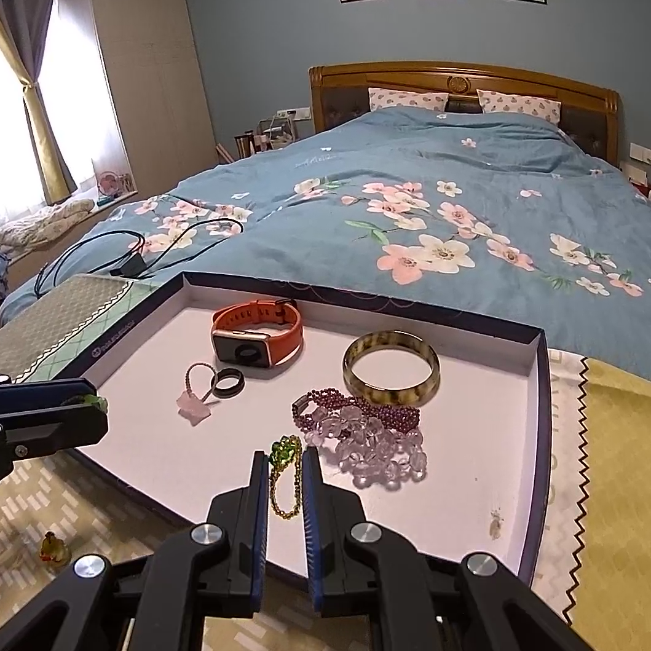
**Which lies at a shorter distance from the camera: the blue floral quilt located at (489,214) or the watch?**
The watch is closest.

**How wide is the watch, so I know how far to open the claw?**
2.4in, roughly.

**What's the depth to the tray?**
The camera is 7.4in from the tray.

